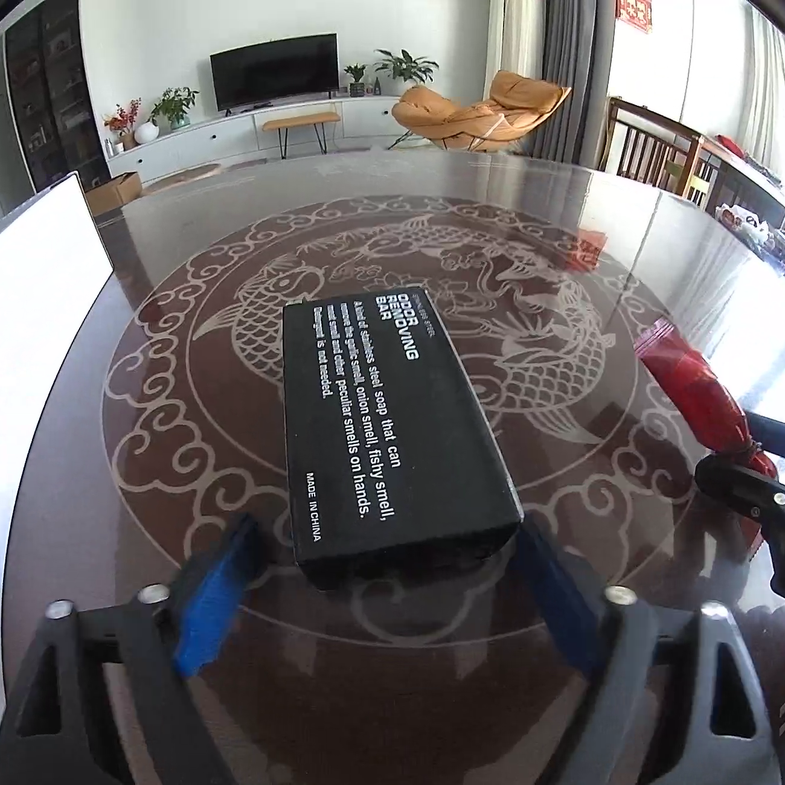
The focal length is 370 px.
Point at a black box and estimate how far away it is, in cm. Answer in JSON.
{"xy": [387, 417], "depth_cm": 11.3}
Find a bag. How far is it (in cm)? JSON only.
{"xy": [689, 387], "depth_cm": 12.3}
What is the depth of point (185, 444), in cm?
14.6
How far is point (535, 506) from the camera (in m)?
0.130
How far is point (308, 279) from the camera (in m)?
0.216
